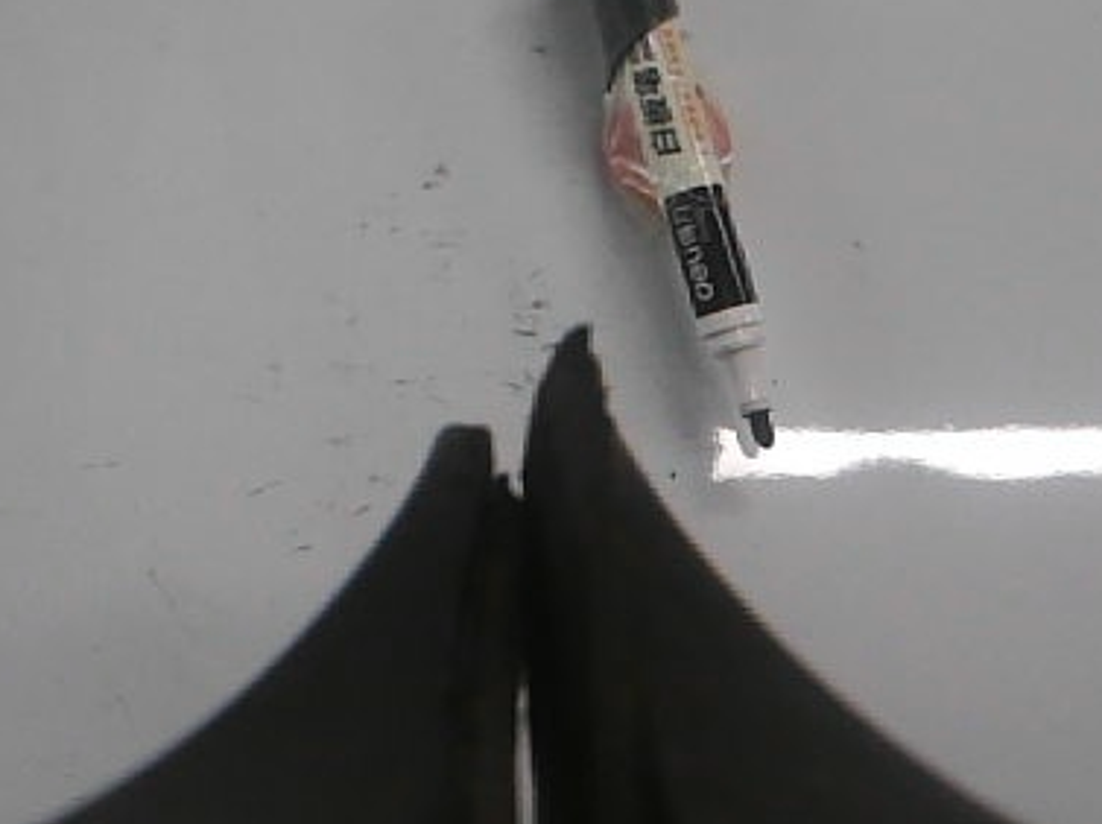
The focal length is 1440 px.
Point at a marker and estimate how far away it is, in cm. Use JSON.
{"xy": [665, 124], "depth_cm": 32.0}
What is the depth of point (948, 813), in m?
0.065
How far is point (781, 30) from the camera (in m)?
0.350
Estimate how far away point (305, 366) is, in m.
0.338
